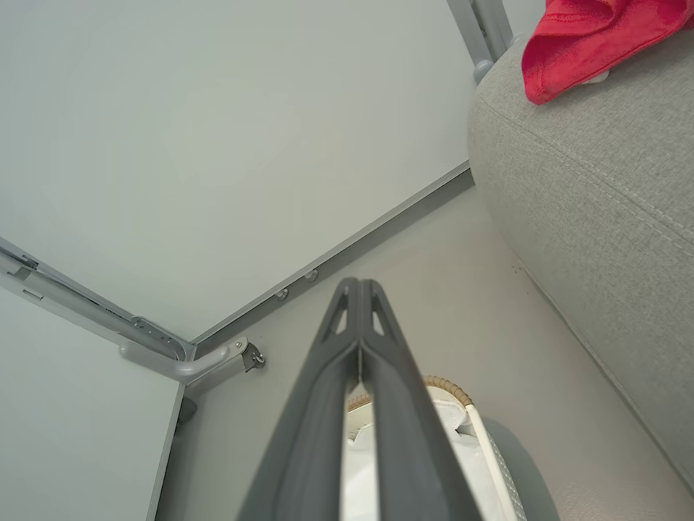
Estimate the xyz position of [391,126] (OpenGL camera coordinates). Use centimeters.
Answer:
(8.8, 26.5, -71.4)

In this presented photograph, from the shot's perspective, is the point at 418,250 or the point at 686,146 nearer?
the point at 686,146

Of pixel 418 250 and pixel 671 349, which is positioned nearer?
pixel 671 349

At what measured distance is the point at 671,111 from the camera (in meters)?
0.206

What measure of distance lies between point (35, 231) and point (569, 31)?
992mm

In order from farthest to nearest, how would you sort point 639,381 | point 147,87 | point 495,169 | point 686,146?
point 147,87
point 495,169
point 639,381
point 686,146

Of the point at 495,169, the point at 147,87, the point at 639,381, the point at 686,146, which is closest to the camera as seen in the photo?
the point at 686,146

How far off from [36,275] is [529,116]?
0.991 meters

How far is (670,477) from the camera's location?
1.122 feet

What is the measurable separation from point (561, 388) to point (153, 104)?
0.809 meters

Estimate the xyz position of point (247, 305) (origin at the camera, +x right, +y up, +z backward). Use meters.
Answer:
(-0.273, -0.123, -0.957)

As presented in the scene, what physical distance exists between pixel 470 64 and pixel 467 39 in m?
0.042

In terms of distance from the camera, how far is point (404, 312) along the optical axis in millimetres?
722

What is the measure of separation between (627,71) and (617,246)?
0.127 m

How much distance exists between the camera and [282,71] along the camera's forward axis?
2.098 feet

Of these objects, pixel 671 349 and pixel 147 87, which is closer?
pixel 671 349

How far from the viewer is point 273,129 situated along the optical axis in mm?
696

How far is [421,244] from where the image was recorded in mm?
821

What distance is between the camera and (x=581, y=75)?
0.252 meters

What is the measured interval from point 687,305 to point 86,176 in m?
0.901

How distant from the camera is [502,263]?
25.65 inches

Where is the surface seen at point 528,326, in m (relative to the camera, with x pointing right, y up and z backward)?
(0.289, -0.105, -0.547)

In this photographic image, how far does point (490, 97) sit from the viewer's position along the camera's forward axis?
382mm
